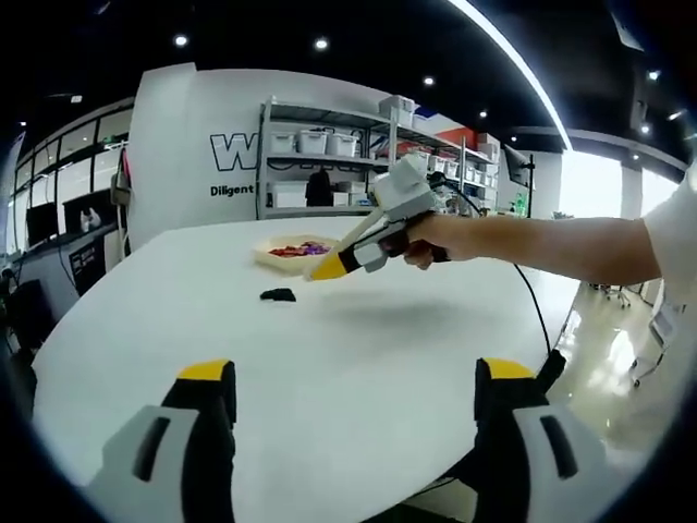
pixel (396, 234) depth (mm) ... 274
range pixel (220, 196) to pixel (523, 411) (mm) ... 2889
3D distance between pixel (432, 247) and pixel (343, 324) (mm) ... 158
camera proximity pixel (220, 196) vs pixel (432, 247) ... pixel (432, 247)
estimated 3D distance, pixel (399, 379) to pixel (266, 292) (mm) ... 229
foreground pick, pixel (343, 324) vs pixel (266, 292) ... pixel (343, 324)
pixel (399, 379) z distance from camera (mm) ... 193
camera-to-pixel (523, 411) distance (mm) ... 52
